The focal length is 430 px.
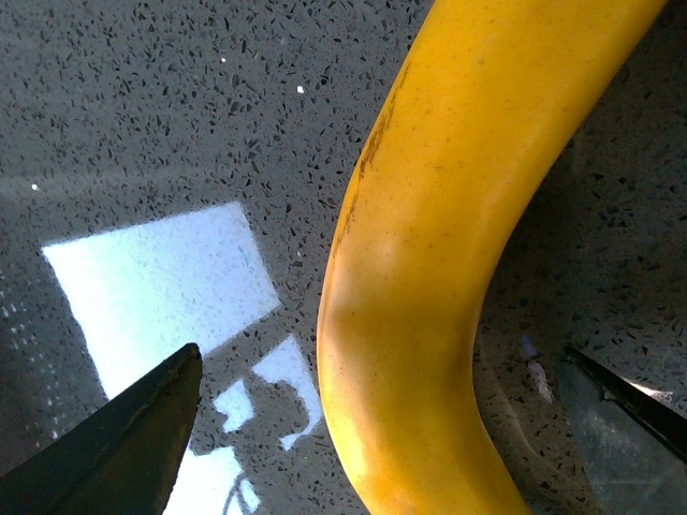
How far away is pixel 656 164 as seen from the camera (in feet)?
0.32

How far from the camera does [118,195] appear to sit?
0.16 m

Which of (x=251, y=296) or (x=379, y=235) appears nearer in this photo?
(x=379, y=235)

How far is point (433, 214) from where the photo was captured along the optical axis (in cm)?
8.5

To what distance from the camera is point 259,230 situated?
0.14 m

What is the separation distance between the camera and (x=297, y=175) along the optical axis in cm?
13.3

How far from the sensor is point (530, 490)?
0.424 feet

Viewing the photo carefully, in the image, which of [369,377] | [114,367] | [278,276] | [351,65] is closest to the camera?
[369,377]

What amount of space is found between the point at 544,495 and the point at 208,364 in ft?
0.41

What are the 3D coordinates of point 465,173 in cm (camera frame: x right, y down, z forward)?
(2.3, -1.7, 8.1)

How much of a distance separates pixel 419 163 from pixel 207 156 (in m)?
0.09

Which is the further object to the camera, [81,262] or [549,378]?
[81,262]

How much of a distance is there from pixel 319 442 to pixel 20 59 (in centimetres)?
18.8

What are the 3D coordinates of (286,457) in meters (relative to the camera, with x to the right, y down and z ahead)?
(-0.022, 0.075, 0.163)

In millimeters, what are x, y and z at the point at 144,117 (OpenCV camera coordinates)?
(-70, -51, 150)

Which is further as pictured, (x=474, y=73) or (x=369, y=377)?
(x=369, y=377)

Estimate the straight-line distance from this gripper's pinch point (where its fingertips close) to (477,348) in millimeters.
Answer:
40

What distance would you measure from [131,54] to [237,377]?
121 millimetres

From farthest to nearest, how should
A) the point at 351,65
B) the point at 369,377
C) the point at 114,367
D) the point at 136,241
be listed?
the point at 114,367 → the point at 136,241 → the point at 351,65 → the point at 369,377

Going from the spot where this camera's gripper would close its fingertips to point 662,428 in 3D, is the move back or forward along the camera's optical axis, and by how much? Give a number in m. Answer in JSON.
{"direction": "back", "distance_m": 0.028}

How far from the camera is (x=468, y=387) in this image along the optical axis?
4.13 inches

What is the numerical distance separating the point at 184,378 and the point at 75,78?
0.13 m

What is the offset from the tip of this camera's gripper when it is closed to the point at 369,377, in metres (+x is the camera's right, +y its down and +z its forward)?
(-0.002, 0.004, -0.003)

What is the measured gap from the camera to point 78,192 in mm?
171

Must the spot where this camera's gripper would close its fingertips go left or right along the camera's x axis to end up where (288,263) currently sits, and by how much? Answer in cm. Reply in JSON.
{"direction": "left", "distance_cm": 2.6}

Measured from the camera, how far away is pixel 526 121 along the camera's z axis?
77mm
